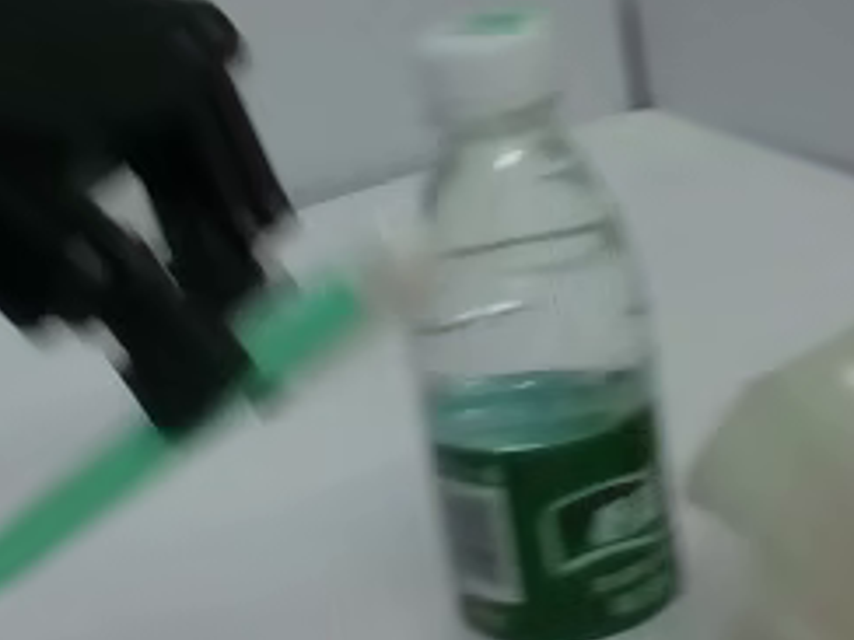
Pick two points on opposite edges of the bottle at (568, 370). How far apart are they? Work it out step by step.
Physical size ≈ 5.5 cm
Edges: (426, 389), (651, 360)
Apparent size = sqrt((651 - 426)^2 + (389 - 360)^2) = 227 px
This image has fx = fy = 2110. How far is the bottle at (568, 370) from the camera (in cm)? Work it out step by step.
Distance from the camera = focal length * physical size / apparent size = 2110 * 5.5 / 227 = 51.1 cm
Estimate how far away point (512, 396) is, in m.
0.504
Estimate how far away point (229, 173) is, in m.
0.412
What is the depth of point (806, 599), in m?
0.505
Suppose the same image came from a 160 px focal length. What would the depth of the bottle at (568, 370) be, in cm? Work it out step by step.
Distance from the camera = focal length * physical size / apparent size = 160 * 5.5 / 227 = 3.9 cm
